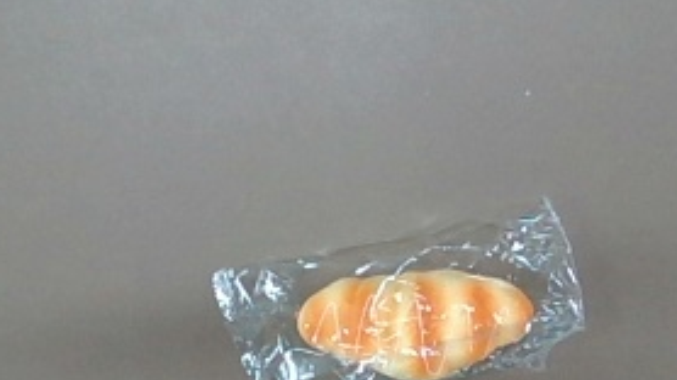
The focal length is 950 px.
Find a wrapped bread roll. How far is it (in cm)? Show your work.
Location: (410, 320)
Opposite edges: (298, 327), (529, 327)
Span in pixels = 529 − 298 = 231 px
True span ≈ 13.4 cm
Depth = focal length × true span ÷ span in pixels = 950 × 13.4 ÷ 231 = 55.1 cm
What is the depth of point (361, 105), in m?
0.546
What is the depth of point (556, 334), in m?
0.560
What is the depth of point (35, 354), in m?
0.566
